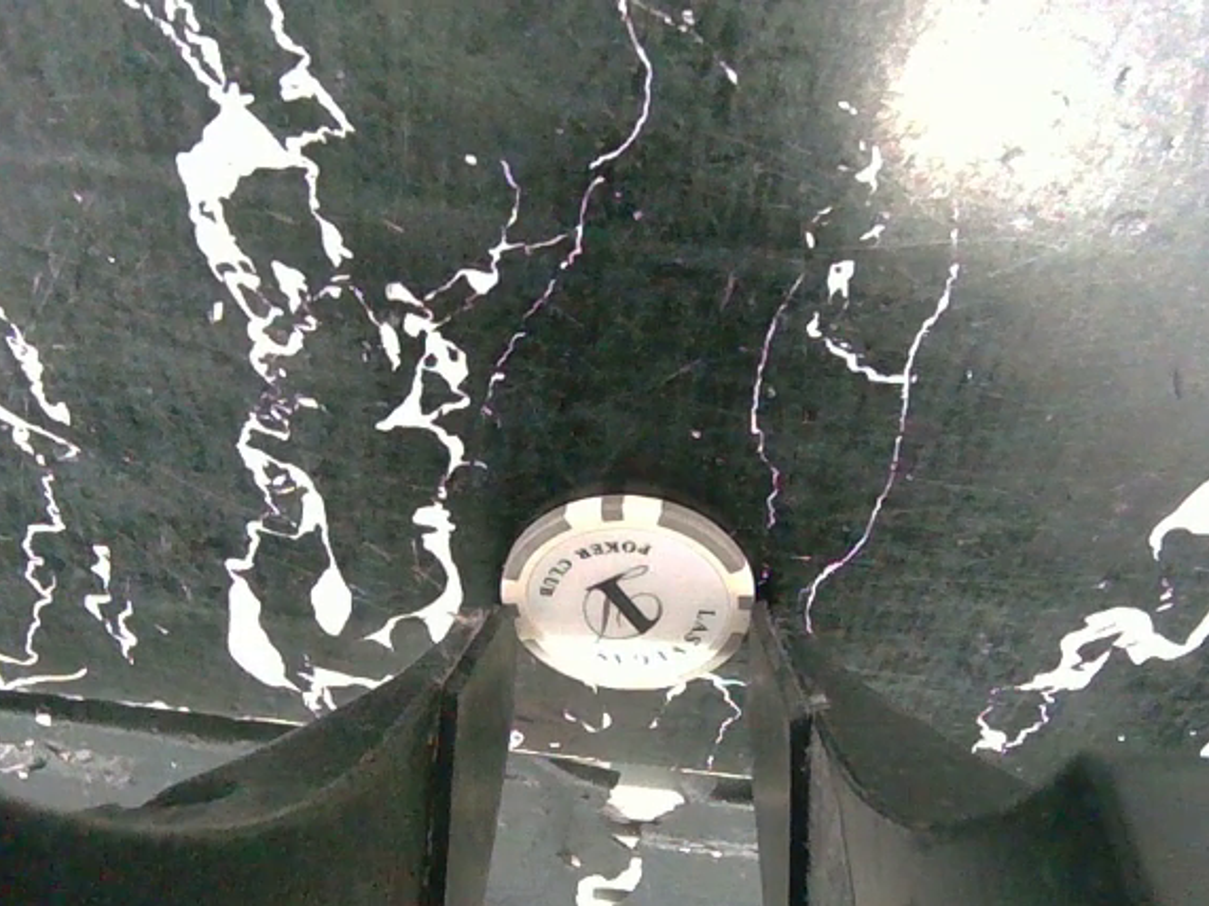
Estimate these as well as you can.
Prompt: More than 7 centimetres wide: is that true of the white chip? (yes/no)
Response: no

